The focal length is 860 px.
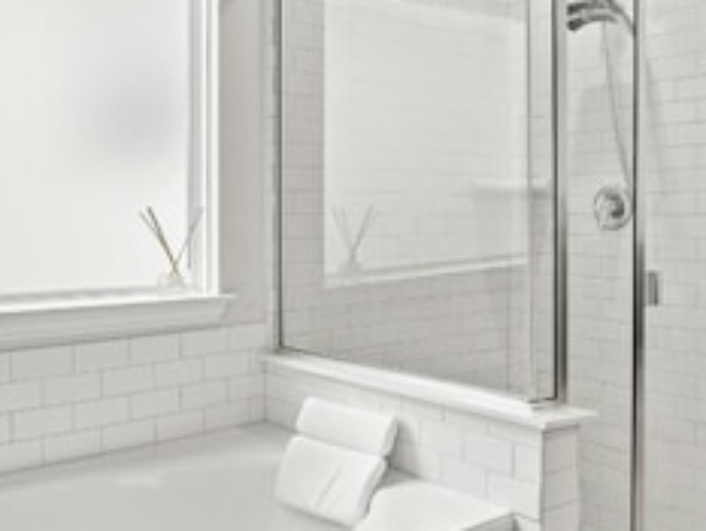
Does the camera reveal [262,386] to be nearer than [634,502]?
No

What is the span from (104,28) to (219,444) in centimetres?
125

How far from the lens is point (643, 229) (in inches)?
91.2

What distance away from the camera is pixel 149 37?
261 cm

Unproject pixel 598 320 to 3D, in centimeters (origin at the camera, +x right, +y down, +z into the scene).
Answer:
(64, 14, 218)

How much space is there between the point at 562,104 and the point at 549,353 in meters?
0.59

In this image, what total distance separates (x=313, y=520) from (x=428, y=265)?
0.74 m

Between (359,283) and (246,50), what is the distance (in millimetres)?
815

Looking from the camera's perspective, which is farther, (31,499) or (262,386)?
(262,386)

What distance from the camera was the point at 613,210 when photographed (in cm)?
225

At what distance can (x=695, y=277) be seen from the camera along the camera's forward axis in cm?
249

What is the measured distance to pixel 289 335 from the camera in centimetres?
275

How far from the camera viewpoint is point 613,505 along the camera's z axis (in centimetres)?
228

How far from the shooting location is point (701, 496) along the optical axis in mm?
2502

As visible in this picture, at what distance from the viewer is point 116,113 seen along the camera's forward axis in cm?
258

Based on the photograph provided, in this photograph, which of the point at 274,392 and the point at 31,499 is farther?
the point at 274,392

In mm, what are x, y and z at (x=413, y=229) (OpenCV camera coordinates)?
(181, -105, 2441)

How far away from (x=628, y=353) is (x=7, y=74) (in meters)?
1.85

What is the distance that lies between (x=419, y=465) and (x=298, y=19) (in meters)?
1.42

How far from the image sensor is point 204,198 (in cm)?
269

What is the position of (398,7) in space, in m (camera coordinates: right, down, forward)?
(0.14, -0.75, 2.48)
